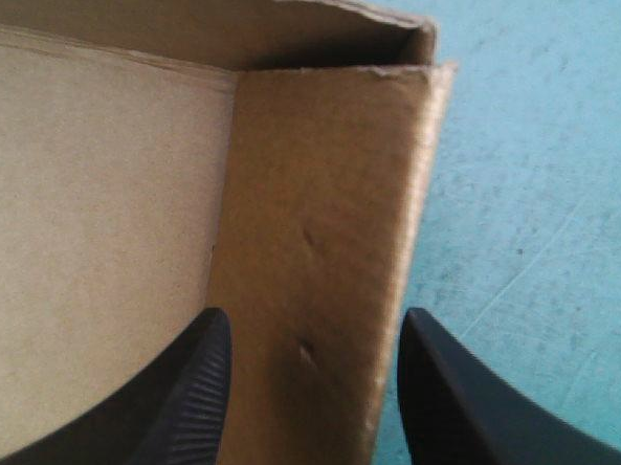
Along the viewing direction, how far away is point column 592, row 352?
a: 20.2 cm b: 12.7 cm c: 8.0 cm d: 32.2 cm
a: 20.2 cm
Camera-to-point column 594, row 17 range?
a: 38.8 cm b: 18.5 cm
b: 18.5 cm
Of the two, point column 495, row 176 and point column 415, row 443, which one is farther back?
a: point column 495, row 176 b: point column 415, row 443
a: point column 495, row 176
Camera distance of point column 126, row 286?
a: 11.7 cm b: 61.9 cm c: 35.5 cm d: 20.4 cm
d: 20.4 cm
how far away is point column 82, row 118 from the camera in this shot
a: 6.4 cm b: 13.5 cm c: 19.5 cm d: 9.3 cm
c: 19.5 cm
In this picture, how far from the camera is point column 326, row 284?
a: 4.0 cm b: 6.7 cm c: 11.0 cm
c: 11.0 cm
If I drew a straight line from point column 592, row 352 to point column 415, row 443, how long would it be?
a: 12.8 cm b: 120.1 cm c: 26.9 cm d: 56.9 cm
a: 12.8 cm
